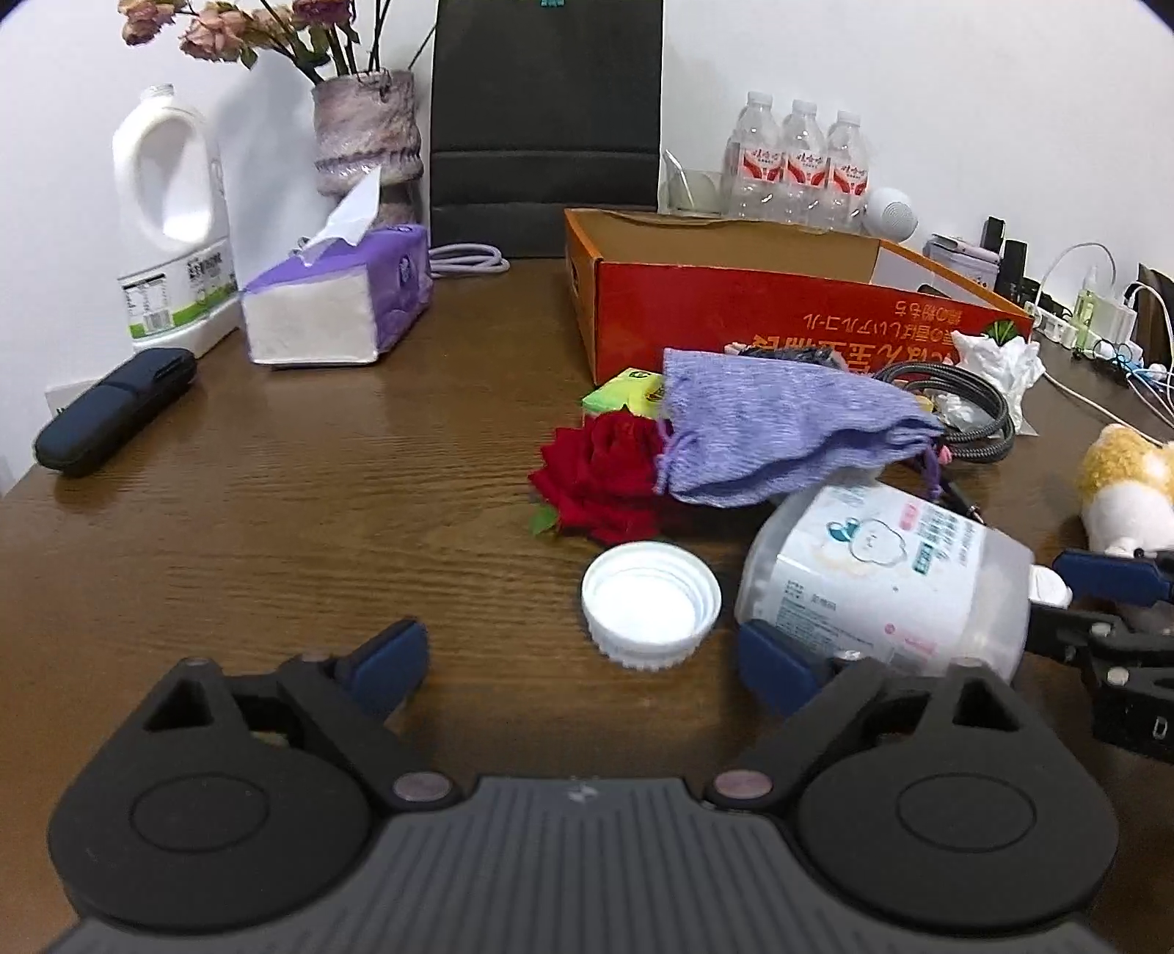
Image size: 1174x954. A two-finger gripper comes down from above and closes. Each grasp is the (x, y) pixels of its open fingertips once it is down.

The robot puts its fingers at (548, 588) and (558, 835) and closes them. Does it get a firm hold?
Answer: No

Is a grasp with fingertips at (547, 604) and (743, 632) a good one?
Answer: Yes

